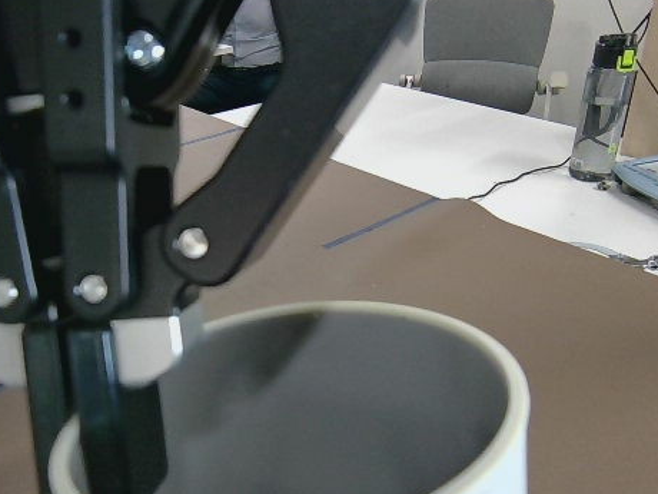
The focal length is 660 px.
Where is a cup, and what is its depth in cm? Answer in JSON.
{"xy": [346, 437], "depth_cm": 15.6}
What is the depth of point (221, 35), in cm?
12.1
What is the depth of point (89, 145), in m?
0.115
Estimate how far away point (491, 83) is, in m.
2.324
